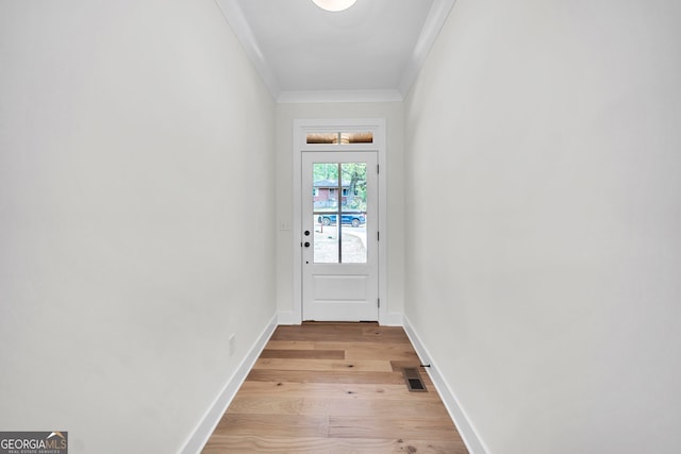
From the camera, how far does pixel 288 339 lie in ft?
9.63

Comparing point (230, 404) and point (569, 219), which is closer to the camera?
point (569, 219)

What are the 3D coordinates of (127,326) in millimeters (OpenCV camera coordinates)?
(-738, 346, 1032)

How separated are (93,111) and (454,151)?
1.68 m

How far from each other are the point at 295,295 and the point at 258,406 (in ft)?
4.90

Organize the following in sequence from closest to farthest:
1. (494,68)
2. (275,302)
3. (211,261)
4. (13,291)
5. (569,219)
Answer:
1. (13,291)
2. (569,219)
3. (494,68)
4. (211,261)
5. (275,302)

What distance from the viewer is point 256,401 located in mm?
1936

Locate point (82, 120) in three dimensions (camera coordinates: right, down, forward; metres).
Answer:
(-0.74, -0.31, 0.86)

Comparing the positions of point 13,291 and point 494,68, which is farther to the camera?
point 494,68

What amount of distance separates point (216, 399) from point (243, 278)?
30.6 inches

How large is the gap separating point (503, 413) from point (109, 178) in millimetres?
1712

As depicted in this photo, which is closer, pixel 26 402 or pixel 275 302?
pixel 26 402

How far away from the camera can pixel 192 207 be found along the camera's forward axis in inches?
58.1

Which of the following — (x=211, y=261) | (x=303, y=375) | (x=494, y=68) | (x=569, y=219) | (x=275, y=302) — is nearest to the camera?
(x=569, y=219)

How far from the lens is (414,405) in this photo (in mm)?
1903

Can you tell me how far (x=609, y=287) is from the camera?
75 centimetres

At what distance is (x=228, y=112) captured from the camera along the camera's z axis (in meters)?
1.92

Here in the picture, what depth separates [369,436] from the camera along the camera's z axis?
5.39 ft

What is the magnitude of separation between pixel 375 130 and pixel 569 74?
8.26 feet

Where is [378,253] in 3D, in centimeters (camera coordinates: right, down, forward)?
(42, 30, 333)

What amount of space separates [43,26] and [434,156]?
201 cm

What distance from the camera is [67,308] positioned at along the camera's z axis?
2.70 ft

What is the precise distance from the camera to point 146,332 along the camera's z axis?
1.13 m
